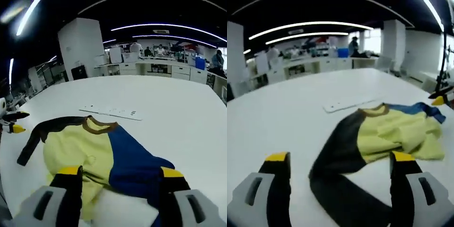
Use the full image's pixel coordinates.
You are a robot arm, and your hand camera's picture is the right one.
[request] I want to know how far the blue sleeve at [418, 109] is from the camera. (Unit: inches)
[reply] 13.3 in
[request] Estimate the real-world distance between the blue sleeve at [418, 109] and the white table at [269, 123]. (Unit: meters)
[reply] 0.605 m
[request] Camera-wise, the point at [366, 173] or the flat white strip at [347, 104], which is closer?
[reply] the point at [366, 173]
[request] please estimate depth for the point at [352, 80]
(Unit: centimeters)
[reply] 65.7 cm
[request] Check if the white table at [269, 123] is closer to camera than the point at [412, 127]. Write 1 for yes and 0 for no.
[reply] 0
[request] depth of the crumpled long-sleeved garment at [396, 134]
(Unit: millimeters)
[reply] 215 mm
